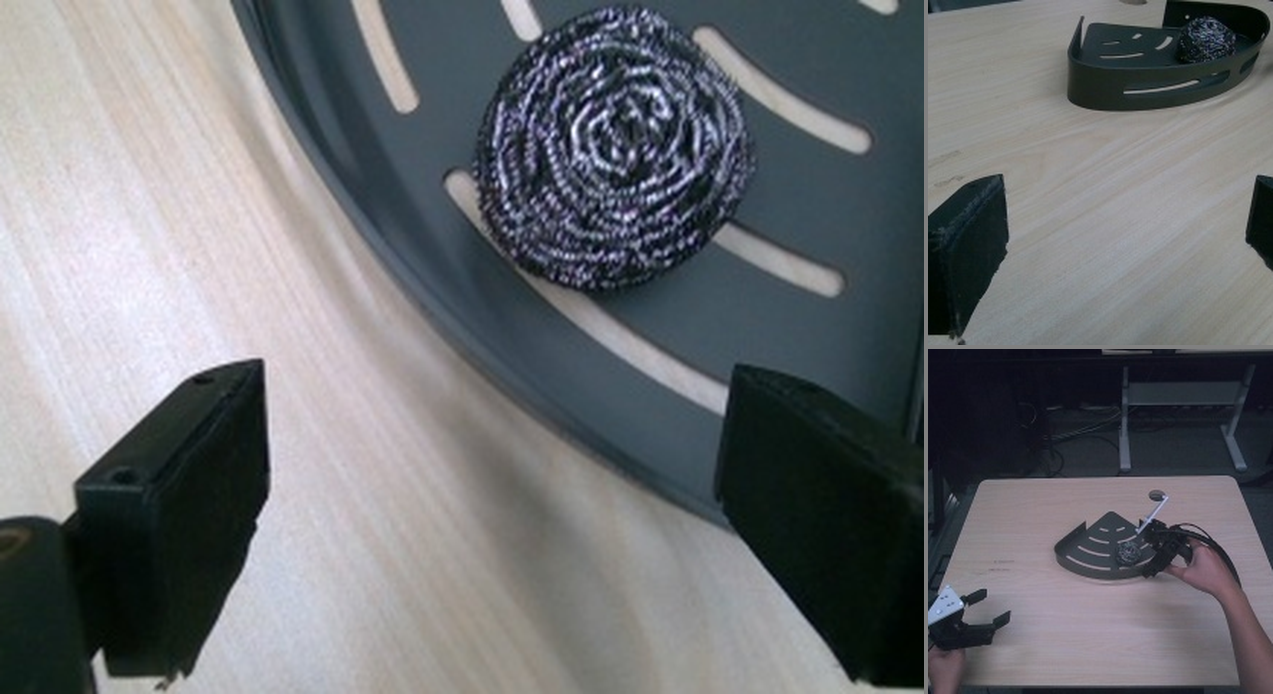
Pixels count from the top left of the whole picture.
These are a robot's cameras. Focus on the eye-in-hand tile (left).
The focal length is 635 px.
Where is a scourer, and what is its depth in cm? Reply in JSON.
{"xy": [612, 141], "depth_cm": 13.2}
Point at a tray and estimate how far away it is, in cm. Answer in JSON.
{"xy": [455, 60], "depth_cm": 17.5}
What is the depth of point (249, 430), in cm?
8.9
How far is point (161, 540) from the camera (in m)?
0.065
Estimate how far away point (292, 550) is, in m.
0.166
